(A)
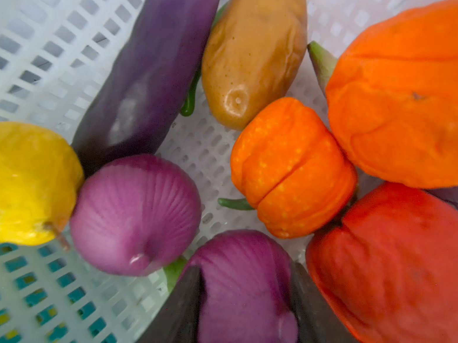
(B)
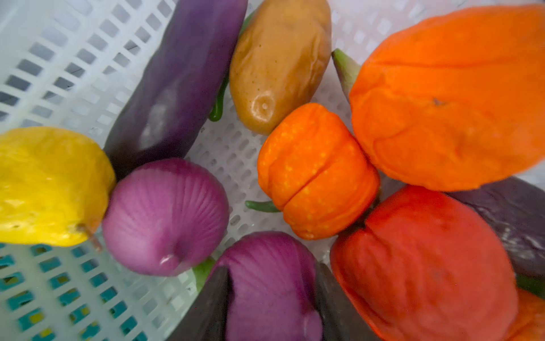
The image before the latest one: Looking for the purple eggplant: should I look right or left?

Left

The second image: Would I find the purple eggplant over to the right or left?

Left

